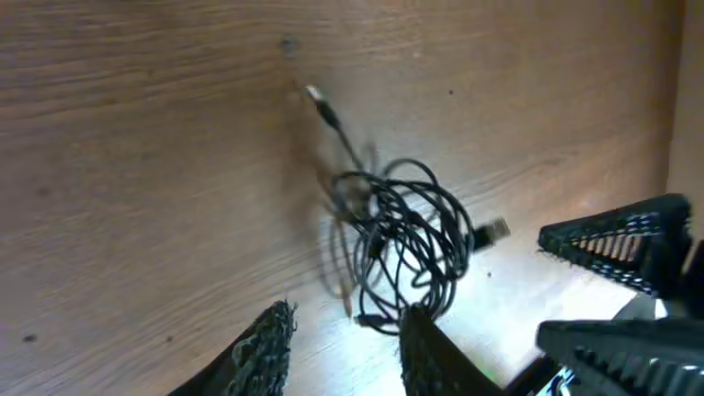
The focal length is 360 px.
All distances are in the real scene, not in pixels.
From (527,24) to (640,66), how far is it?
1.051 feet

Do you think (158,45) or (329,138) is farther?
(329,138)

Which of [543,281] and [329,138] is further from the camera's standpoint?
[543,281]

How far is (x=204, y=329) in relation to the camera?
0.262 m

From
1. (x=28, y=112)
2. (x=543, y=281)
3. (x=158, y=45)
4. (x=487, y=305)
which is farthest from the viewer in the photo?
(x=543, y=281)

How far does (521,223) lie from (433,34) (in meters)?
0.272

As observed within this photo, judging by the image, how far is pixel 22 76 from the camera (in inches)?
7.33

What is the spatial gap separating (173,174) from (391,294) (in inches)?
9.00

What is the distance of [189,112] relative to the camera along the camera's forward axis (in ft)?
0.761

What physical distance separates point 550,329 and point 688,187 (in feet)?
2.580

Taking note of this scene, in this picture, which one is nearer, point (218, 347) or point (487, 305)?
point (218, 347)

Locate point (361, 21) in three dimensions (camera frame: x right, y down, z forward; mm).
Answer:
(7, -143, 288)

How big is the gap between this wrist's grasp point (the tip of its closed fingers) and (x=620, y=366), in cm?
13.3

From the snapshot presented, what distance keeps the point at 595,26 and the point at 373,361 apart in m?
0.519

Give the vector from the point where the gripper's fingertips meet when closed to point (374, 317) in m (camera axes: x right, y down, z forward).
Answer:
(0.022, 0.083, 0.256)

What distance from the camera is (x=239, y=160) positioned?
0.834 feet

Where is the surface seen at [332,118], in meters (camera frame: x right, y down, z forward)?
(-0.016, -0.065, 0.290)

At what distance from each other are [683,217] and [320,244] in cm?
24.1

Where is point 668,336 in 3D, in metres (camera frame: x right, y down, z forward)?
(0.123, 0.054, 0.138)

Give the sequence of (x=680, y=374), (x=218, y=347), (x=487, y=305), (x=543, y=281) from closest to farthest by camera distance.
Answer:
(x=680, y=374) → (x=218, y=347) → (x=487, y=305) → (x=543, y=281)

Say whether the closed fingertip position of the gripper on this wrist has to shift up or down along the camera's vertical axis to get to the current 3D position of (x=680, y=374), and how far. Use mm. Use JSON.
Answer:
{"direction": "down", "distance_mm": 36}

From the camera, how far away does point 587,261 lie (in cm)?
23.1

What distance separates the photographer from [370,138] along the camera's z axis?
1.025 feet

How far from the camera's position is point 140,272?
232 millimetres

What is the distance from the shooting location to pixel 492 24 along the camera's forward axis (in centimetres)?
37.2

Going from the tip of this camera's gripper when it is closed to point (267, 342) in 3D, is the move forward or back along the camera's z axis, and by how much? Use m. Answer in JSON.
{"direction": "back", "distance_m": 0.024}

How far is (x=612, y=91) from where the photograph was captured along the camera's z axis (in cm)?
53.7
